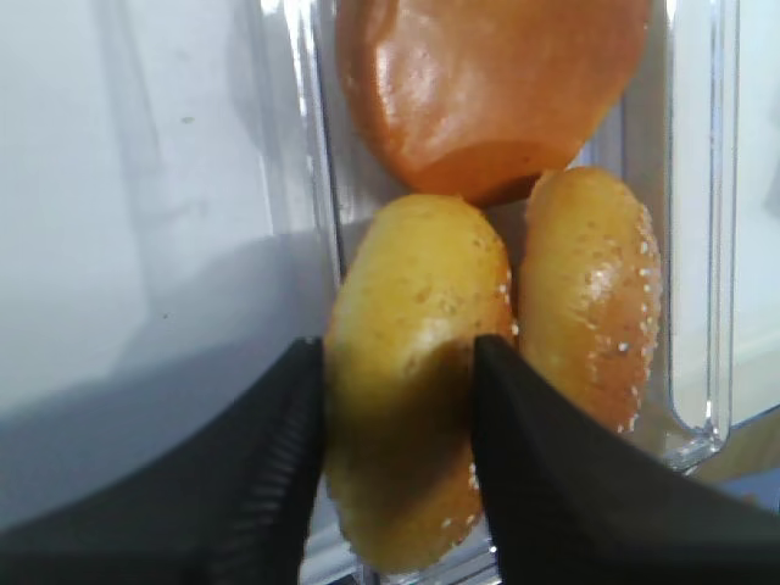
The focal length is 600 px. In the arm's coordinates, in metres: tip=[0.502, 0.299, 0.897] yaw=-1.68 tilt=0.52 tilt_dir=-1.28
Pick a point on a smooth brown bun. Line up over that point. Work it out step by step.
Smooth brown bun: pixel (475, 96)
Where the gripper would land: (396, 402)
Gap right in the image ≈ 0.044 m
Gap up in the image ≈ 0.064 m
Image right, in the arm's axes = (cos(yaw), sin(yaw)) = (cos(-1.68), sin(-1.68)) = (-0.109, -0.994)
Image up, in the arm's axes = (-sin(yaw), cos(yaw)) = (0.994, -0.109)
Move = gap right × image right + gap up × image up = 0.044 × (-0.109, -0.994) + 0.064 × (0.994, -0.109) = (0.059, -0.051) m
Goal = tip + move = (0.502, 0.299) + (0.059, -0.051) = (0.561, 0.248) m
Distance to move = √(0.059² + (-0.051)²) = 0.078 m
Already lined up (within 0.02 m)? 0.078 ≥ 0.02, so no
